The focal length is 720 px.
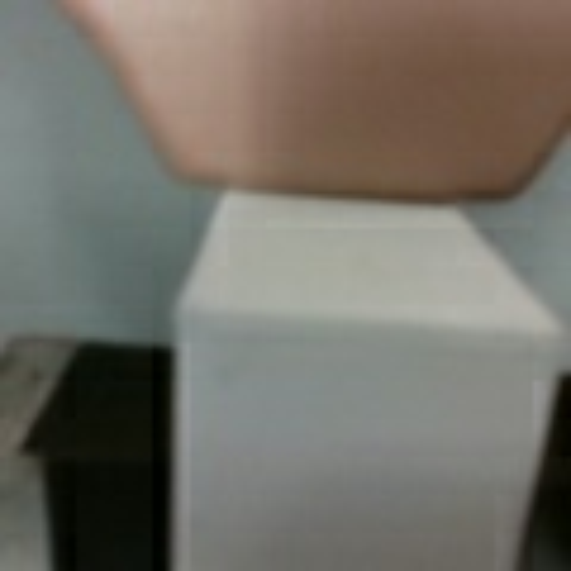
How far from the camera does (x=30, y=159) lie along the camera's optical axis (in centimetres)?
9.6

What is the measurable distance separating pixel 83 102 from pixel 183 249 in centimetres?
2.3

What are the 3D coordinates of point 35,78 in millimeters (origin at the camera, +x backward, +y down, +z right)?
(-93, -29, -35)

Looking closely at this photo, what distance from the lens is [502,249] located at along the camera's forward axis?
101mm

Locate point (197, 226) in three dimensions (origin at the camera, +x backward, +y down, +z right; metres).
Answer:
(-0.099, -0.011, -0.015)

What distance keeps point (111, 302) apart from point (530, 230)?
5.9 cm

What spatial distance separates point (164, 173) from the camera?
0.319ft

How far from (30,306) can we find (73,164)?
0.021 m

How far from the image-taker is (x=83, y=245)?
10.0cm

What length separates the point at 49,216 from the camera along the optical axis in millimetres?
98

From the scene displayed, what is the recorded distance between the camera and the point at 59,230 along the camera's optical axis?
99 millimetres

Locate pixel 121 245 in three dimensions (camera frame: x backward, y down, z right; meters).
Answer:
(-0.100, -0.009, -0.026)

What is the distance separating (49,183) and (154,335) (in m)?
0.025

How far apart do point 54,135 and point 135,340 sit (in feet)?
0.098

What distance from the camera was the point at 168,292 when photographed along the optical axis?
0.102 meters

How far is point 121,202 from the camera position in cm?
9.8

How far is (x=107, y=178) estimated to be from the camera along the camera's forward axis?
9.7 centimetres
